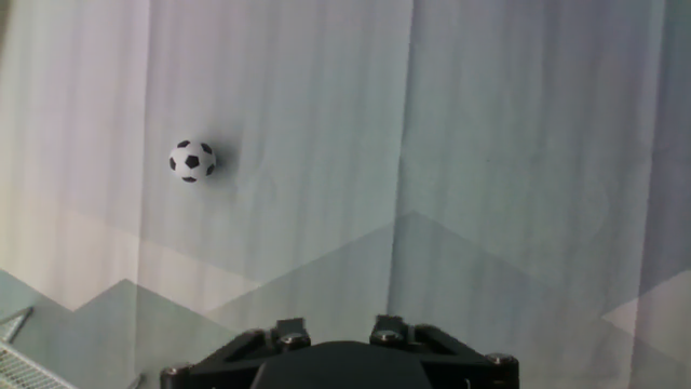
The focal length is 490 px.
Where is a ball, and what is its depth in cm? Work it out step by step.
Pixel: (192, 157)
Edge pixels: (177, 145), (208, 175)
Size in the image = sqrt((208 - 177)^2 + (175 - 145)^2) = 43 px
Real size: about 3.3 cm
Depth = focal length * real size / size in the image = 490 * 3.3 / 43 = 37.6 cm
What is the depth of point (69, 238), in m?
0.413
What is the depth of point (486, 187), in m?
0.431
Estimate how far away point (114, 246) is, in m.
0.416
